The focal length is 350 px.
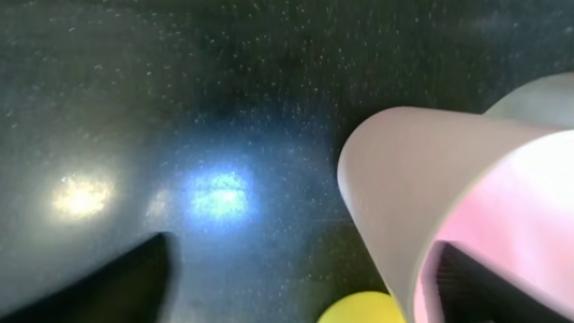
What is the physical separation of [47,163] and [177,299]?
84mm

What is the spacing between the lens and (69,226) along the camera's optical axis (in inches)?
5.72

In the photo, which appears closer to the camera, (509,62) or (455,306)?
(455,306)

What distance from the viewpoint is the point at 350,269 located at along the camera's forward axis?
19.0 centimetres

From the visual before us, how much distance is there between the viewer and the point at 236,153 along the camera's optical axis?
15.5 cm

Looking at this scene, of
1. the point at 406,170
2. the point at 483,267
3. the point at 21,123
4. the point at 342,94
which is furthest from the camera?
the point at 342,94

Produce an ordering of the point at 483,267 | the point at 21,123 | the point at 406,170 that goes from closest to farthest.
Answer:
the point at 483,267 → the point at 406,170 → the point at 21,123

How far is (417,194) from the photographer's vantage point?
0.098 m

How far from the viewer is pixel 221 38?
0.139 metres

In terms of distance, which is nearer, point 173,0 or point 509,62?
point 173,0

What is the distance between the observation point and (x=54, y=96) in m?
0.129

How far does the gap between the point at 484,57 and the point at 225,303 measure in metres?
0.179

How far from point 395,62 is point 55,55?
14.1 centimetres

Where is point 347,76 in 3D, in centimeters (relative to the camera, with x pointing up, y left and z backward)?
(3.9, -2.7, -15.7)

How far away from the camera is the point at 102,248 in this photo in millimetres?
151

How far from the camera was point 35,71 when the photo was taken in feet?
0.411

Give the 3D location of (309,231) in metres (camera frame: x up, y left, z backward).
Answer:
(-0.035, -0.011, -0.176)

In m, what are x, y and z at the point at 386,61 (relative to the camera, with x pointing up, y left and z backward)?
(0.046, -0.046, -0.160)

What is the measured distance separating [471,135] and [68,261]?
16.3cm

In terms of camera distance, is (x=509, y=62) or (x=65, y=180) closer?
(x=65, y=180)

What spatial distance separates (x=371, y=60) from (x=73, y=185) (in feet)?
0.455

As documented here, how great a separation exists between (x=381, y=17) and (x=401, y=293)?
0.116 m

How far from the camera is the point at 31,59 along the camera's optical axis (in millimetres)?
124
